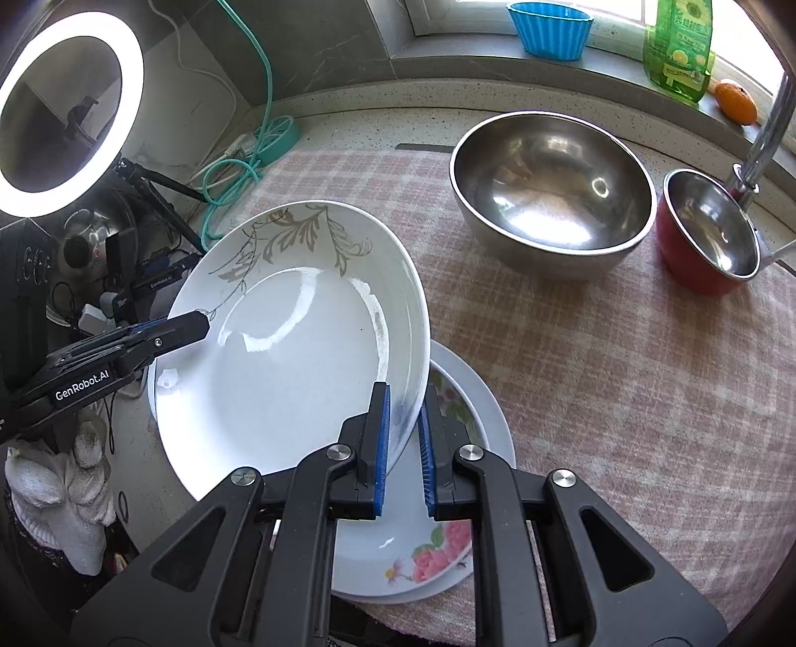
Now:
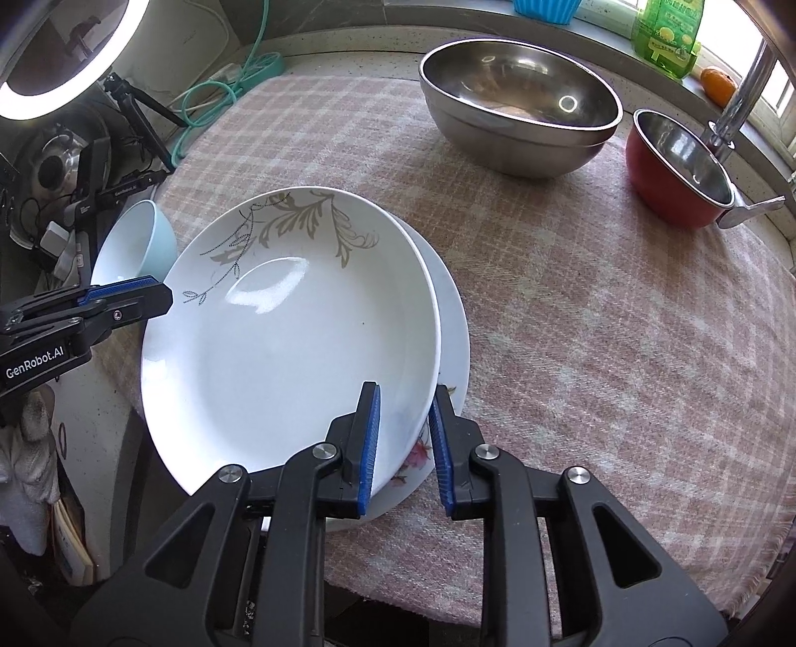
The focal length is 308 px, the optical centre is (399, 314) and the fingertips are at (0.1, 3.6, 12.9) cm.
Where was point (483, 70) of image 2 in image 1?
[512, 157]
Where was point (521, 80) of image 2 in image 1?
[553, 162]
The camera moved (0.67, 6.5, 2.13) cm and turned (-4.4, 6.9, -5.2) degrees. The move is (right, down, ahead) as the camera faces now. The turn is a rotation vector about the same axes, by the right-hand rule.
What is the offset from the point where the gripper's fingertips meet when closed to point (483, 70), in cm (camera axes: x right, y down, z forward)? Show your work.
In image 1: (512, 157)
Lens distortion: too large to triangulate
Estimated depth ≈ 18.3 cm
Right of the camera ≈ 6.8 cm
Down from the camera ≈ -19.8 cm
From the fingertips = (right, down, depth) − fingertips = (6.8, -19.8, 18.3) − (0.1, 3.6, 12.9) = (6.7, -23.4, 5.4) cm
Would the fingertips close on that exact spot? no
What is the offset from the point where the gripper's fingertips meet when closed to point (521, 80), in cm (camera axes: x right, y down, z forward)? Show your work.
In image 1: (553, 162)
Lens distortion: too large to triangulate
Estimated depth ≈ 18.0 cm
Right of the camera ≈ 9.9 cm
Down from the camera ≈ -19.0 cm
From the fingertips = (right, down, depth) − fingertips = (9.9, -19.0, 18.0) − (0.1, 3.6, 12.9) = (9.8, -22.6, 5.1) cm
Would the fingertips close on that exact spot? no
